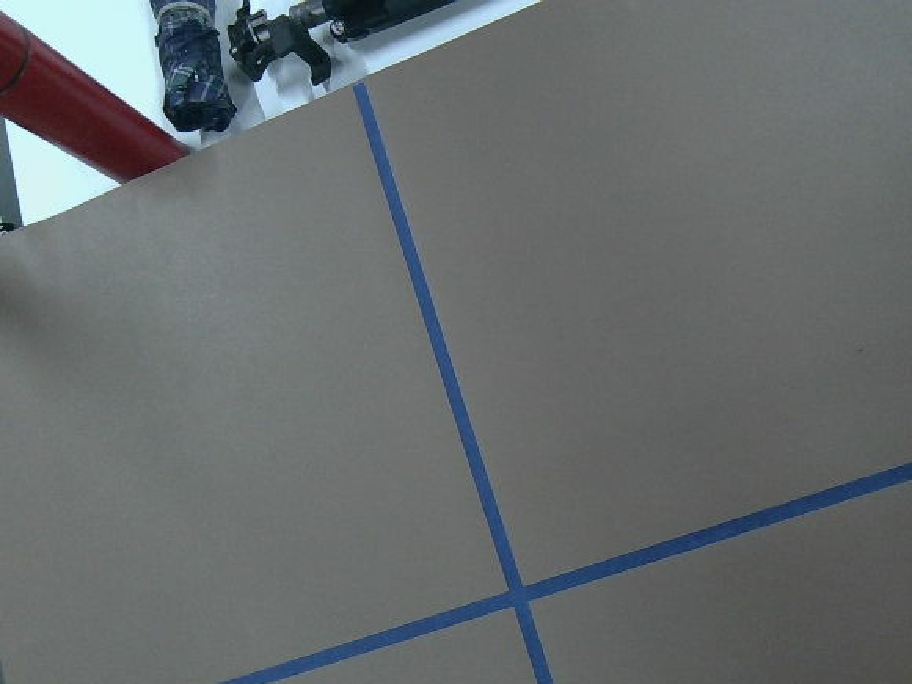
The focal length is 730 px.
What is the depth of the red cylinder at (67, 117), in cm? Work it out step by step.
Actual size ~ 5.9 cm
Endpoints: (50, 141), (94, 81)
Apparent size = sqrt((94 - 50)**2 + (141 - 81)**2) = 74 px
Depth = focal length * actual size / apparent size = 730 * 5.9 / 74 = 58.2 cm
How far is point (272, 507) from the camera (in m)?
0.527
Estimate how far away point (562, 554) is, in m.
0.482
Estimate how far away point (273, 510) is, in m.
0.527
